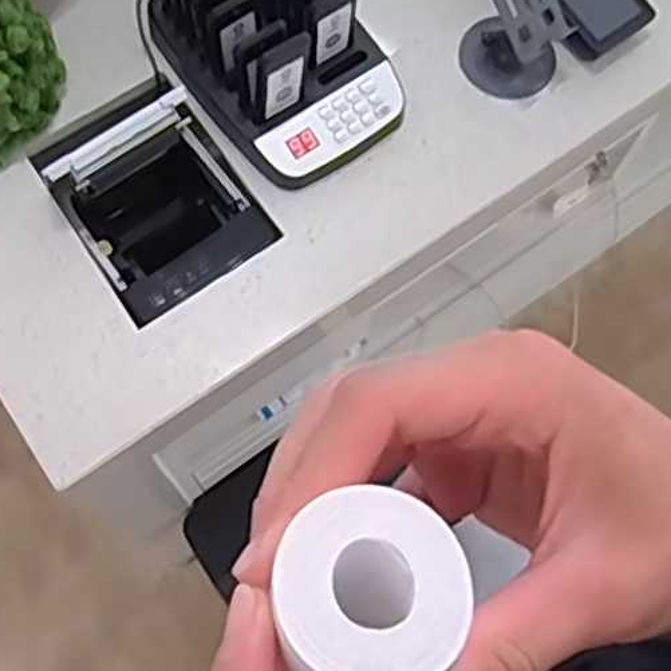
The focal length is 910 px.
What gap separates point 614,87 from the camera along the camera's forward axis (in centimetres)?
82.7

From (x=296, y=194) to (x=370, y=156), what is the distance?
7.3 centimetres

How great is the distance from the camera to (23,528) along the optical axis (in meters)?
1.424

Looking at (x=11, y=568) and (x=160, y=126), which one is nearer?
(x=160, y=126)

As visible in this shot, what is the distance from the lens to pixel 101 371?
0.714 meters

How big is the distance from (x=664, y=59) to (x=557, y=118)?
0.130 m

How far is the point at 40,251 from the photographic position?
0.739m

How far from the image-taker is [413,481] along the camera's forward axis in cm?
29.1

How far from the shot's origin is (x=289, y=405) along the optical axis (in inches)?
39.62

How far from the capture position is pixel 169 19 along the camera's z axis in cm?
77.5

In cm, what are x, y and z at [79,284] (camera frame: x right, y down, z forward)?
(-20.7, -4.1, 73.5)

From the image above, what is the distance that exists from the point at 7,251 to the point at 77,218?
0.206 feet

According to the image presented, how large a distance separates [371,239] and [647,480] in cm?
52.2

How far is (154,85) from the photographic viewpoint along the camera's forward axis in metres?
0.796

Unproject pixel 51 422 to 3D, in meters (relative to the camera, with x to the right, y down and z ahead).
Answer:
(-0.216, 0.066, 0.699)

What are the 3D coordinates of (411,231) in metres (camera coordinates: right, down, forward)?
(0.063, -0.087, 0.754)

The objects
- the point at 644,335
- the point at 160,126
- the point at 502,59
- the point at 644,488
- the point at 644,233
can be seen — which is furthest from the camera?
the point at 644,233

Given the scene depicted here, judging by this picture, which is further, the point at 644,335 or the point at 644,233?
the point at 644,233

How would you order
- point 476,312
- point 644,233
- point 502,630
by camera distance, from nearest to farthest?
point 502,630, point 476,312, point 644,233

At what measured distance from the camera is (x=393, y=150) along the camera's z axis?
77.8 centimetres

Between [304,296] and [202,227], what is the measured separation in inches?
5.00

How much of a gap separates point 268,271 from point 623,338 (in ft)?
2.487
